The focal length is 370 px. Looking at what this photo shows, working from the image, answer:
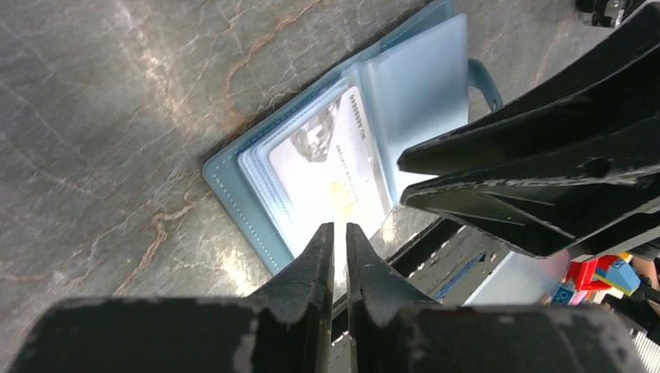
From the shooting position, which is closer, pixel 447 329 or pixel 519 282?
pixel 447 329

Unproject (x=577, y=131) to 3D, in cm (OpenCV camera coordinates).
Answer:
(11.2, -2.5, 16.3)

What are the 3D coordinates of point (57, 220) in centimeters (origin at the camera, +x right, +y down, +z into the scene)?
(-8.4, 1.0, 11.8)

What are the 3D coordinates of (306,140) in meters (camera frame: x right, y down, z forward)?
(-0.010, -0.019, 0.158)

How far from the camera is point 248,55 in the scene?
5.50 inches

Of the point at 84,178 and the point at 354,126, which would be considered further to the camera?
the point at 354,126

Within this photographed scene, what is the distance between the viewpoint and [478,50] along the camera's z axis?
24.4 cm

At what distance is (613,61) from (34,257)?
0.219 m

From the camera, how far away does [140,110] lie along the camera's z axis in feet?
0.401

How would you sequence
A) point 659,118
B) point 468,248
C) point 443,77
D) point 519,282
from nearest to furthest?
point 659,118
point 443,77
point 468,248
point 519,282

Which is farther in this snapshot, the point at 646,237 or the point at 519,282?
the point at 519,282

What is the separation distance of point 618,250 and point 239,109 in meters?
0.181

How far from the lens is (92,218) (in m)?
0.125

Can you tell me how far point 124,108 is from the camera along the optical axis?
0.119 meters

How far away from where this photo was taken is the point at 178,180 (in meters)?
0.140

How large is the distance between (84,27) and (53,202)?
0.052m

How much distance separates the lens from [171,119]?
0.426ft

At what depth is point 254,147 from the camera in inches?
5.69

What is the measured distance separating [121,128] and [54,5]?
3.6cm

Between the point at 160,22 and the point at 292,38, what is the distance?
5.0 centimetres

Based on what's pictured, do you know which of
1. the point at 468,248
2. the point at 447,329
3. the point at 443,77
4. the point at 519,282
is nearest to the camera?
the point at 447,329

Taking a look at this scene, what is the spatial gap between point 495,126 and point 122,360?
0.554ft

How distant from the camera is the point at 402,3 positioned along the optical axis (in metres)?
0.182
